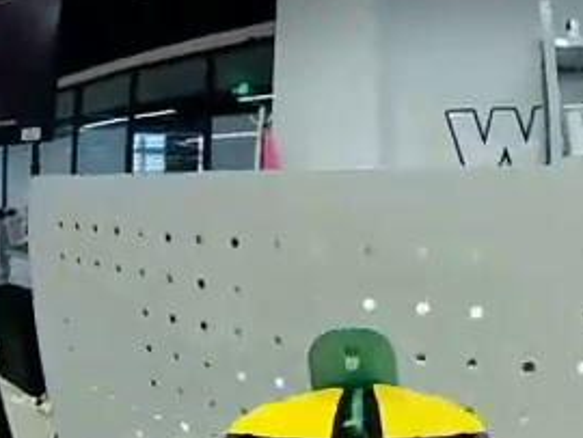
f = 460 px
which is nearer, point column 473, row 227 or point column 206, row 367 Point column 473, row 227, by the look of it.
So how far is point column 206, row 367 from point column 473, row 227? About 7.0 inches apart.
How far off is point column 331, row 341 from whoever took this picture? Depth: 5.0 inches.
Check the photo: how much farther is point column 279, row 137 than point column 44, row 130? By about 93.8 inches.
Let me know the depth of point column 266, row 363. 9.6 inches, roughly.
